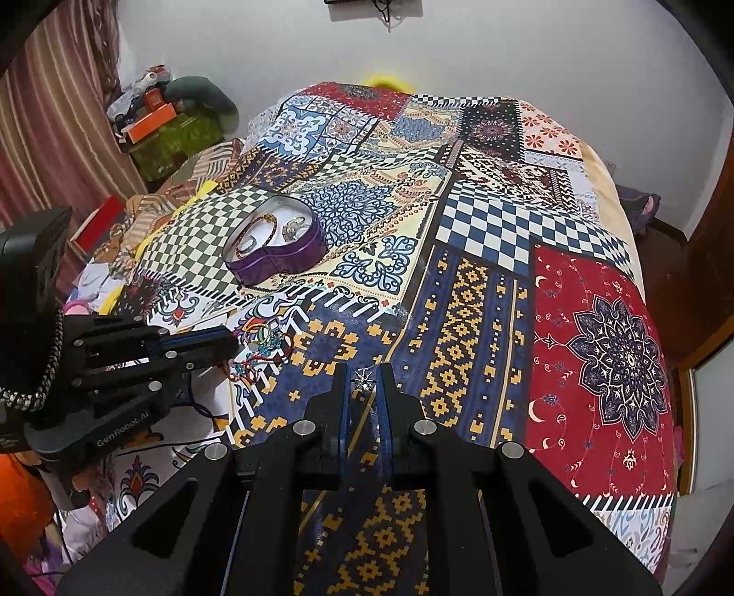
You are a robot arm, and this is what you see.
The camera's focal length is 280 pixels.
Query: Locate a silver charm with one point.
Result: 362,380
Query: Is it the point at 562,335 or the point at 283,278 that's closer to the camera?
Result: the point at 562,335
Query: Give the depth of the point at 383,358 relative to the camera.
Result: approximately 15.6 centimetres
